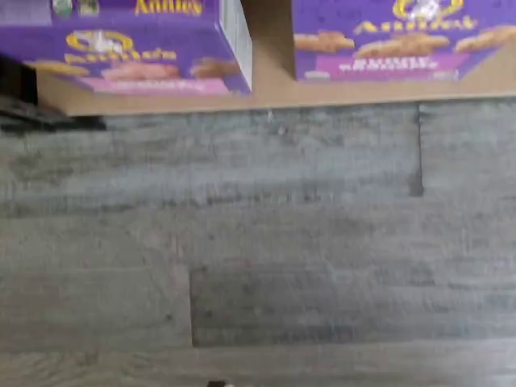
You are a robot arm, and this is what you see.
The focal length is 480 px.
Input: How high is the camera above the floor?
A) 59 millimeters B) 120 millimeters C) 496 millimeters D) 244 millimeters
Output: C) 496 millimeters
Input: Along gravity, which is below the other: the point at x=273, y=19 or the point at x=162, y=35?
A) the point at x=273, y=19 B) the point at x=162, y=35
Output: A) the point at x=273, y=19
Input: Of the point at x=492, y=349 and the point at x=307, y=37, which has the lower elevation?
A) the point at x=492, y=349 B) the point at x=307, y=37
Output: A) the point at x=492, y=349
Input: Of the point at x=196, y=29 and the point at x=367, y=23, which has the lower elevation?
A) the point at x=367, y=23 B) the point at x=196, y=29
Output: A) the point at x=367, y=23
